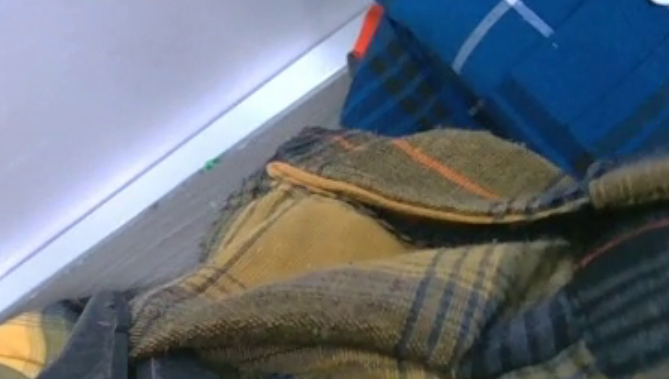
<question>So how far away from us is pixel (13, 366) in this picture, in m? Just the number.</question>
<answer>0.488</answer>
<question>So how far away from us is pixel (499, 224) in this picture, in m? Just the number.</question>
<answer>0.146</answer>
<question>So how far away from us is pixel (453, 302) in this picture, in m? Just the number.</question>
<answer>0.134</answer>
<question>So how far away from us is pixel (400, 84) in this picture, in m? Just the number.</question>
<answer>0.330</answer>
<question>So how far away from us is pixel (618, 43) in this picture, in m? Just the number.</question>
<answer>0.271</answer>
